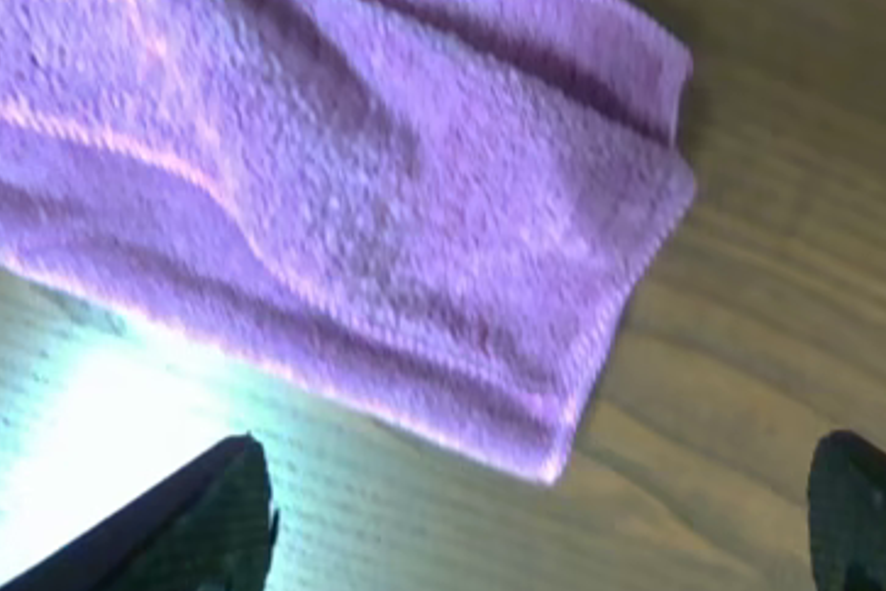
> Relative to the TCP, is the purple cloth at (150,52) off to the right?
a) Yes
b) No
b
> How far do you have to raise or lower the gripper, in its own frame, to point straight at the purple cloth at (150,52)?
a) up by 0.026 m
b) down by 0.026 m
a
